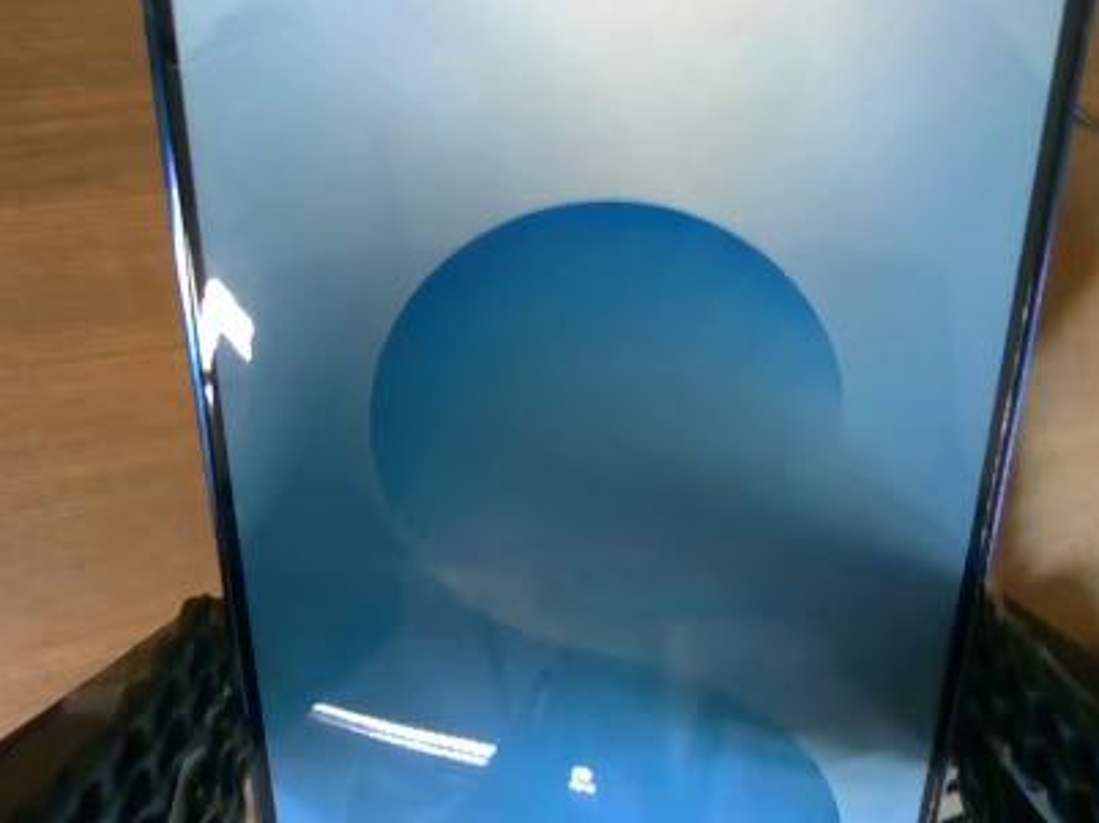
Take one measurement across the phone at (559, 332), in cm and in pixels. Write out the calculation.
Real size ≈ 7.5 cm
Edge pixels: (190, 332), (1029, 332)
Size in the image = 1029 − 190 = 839 px
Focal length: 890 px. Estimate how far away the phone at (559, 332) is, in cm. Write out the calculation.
Depth = focal length × real size / size in the image = 890 × 7.5 / 839 = 8.0 cm
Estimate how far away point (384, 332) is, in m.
0.08
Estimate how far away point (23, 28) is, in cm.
29.4
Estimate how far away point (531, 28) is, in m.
0.07
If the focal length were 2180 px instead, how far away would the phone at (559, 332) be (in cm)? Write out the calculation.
Depth = focal length × real size / size in the image = 2180 × 7.5 / 839 = 19.5 cm
